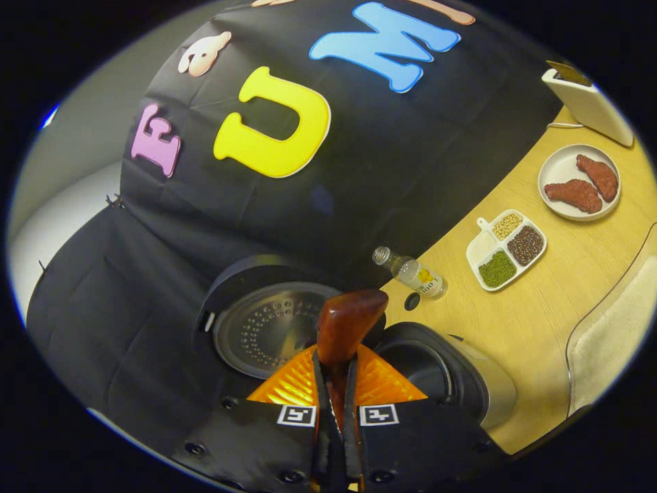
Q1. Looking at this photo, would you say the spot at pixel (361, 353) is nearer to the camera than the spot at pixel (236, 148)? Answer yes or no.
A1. Yes

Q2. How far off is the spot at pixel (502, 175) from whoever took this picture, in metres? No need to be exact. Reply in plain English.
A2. From where the picture was taken, the spot at pixel (502, 175) is about 0.44m away.

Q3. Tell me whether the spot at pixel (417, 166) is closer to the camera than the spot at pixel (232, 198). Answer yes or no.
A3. Yes

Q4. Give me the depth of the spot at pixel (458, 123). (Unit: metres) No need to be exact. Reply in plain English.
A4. The picture puts the spot at pixel (458, 123) at a depth of 0.40m.

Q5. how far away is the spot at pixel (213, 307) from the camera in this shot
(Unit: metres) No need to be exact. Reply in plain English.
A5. The spot at pixel (213, 307) sits 0.20m from the camera.

